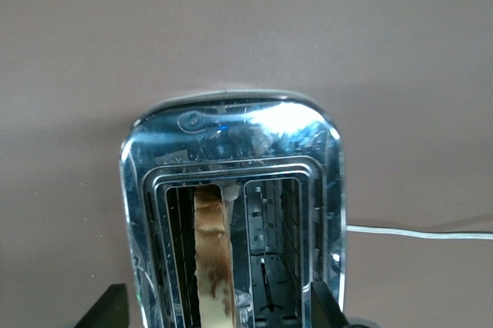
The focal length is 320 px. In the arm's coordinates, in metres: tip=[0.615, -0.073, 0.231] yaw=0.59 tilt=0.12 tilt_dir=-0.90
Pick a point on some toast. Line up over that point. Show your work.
Toast: pixel (212, 255)
Going straight down, the gripper lands at: (219, 289)
Gap right in the image ≈ -0.004 m
Gap up in the image ≈ 0.012 m
Image right, in the arm's axes = (cos(yaw), sin(yaw)) = (cos(0.59), sin(0.59)) = (0.831, 0.556)
Image up, in the arm's axes = (-sin(yaw), cos(yaw)) = (-0.556, 0.831)
Move = gap right × image right + gap up × image up = -0.004 × (0.831, 0.556) + 0.012 × (-0.556, 0.831) = (-0.010, 0.008) m
New position = tip + move = (0.615, -0.073) + (-0.010, 0.008) = (0.605, -0.065) m
Length of the move = √((-0.010)² + 0.008²) = 0.013 m
Lined up before moving (within 0.02 m)? 0.013 < 0.02, so yes
